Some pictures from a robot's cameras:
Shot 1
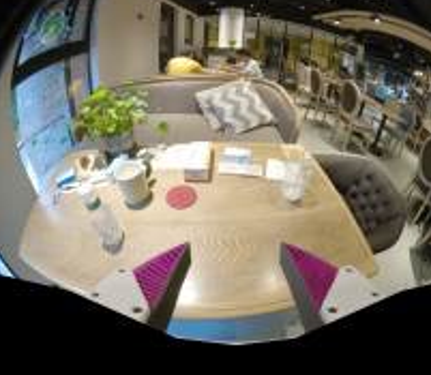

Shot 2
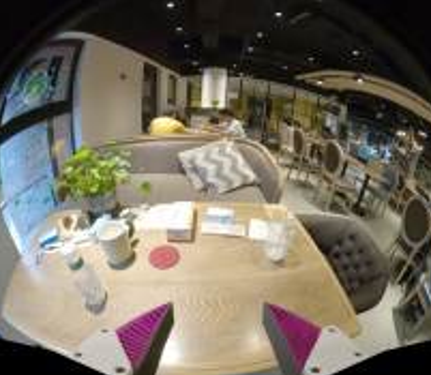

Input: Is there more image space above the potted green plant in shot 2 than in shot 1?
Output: Yes
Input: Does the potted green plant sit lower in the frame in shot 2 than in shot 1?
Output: Yes
